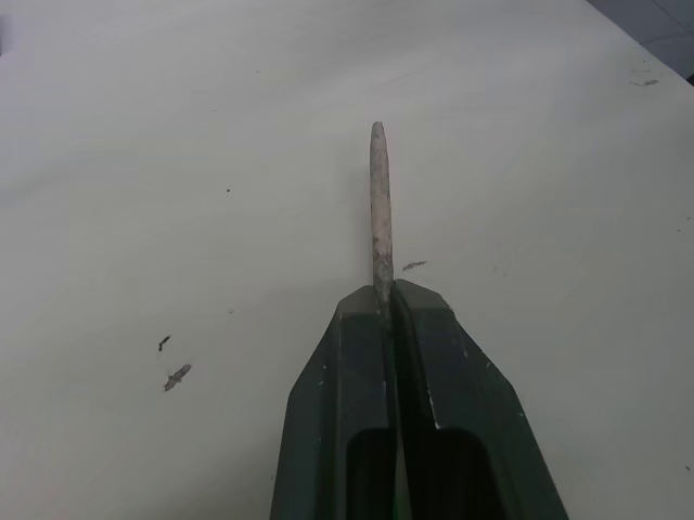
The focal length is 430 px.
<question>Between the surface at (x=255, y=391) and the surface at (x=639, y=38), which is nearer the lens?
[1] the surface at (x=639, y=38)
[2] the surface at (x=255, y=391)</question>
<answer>[2]</answer>
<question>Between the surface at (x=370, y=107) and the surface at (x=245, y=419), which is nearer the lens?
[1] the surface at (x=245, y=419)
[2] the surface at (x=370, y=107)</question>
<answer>[1]</answer>
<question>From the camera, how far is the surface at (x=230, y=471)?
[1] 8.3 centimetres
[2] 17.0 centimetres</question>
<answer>[1]</answer>
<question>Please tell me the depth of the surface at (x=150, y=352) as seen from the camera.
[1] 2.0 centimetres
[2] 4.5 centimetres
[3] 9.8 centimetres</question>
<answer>[3]</answer>
